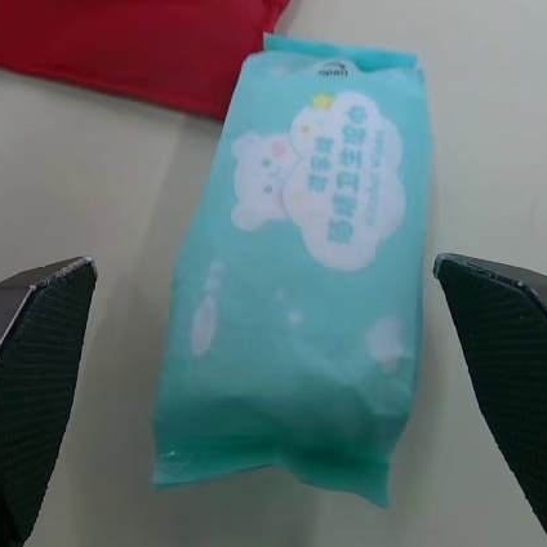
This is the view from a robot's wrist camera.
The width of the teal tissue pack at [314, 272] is 4.8 cm.
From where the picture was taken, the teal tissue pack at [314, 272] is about 9.5 cm away.
